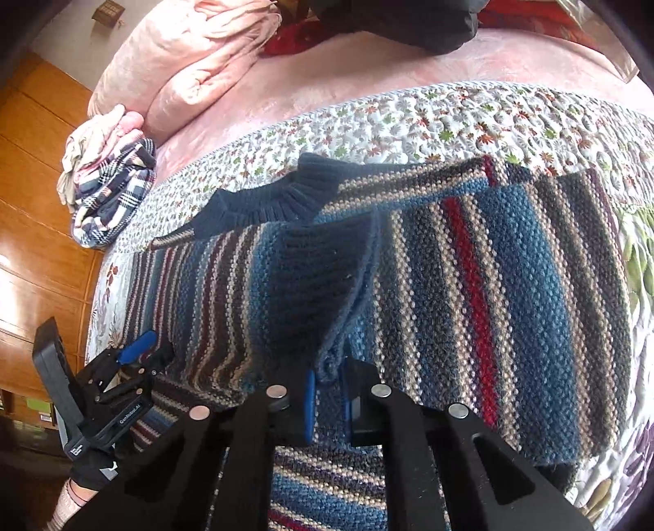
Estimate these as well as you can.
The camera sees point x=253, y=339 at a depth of 166 millimetres.
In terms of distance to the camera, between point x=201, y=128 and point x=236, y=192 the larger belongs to point x=201, y=128.
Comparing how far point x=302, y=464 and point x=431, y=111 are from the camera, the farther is point x=431, y=111.
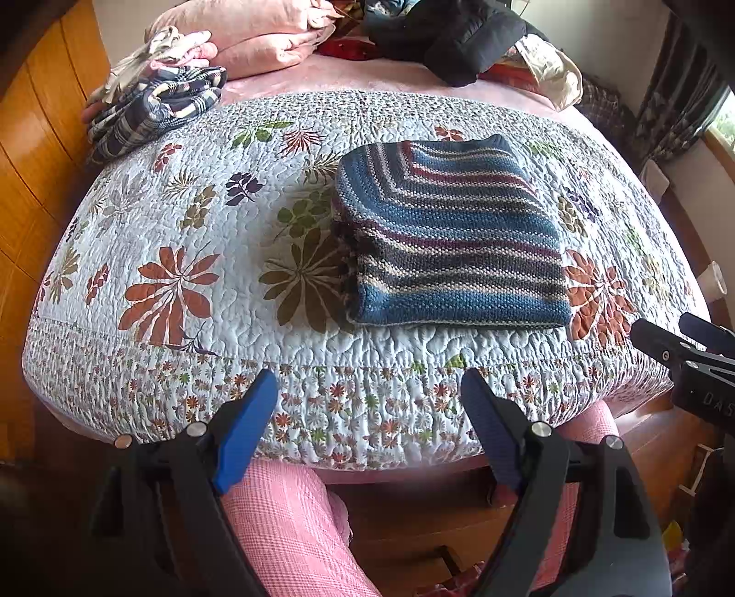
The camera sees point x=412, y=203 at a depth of 302 millimetres.
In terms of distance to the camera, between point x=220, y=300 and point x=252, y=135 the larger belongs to point x=252, y=135.
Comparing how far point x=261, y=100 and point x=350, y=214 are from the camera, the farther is point x=261, y=100.
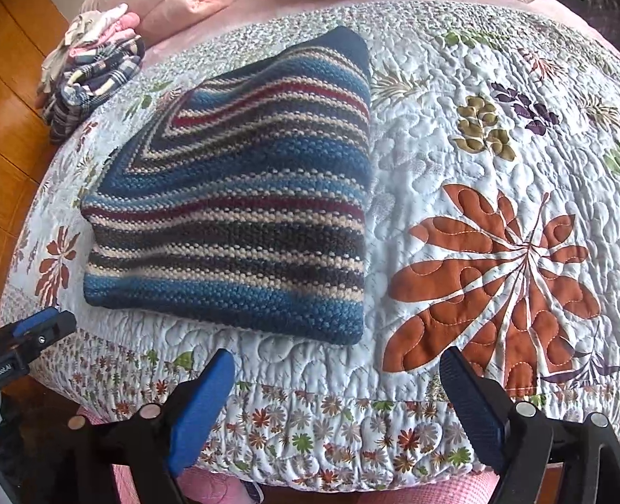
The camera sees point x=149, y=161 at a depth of 223 millimetres.
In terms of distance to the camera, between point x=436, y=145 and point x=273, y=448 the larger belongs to point x=436, y=145.
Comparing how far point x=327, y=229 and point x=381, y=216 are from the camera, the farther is point x=381, y=216.
